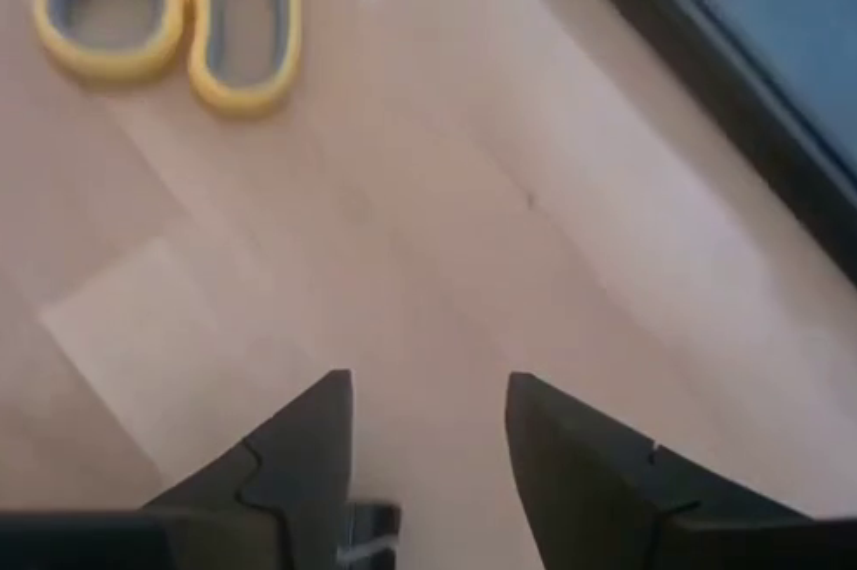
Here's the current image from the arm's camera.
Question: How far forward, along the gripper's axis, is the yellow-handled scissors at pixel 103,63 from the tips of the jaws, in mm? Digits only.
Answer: 71

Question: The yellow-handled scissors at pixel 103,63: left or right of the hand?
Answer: left

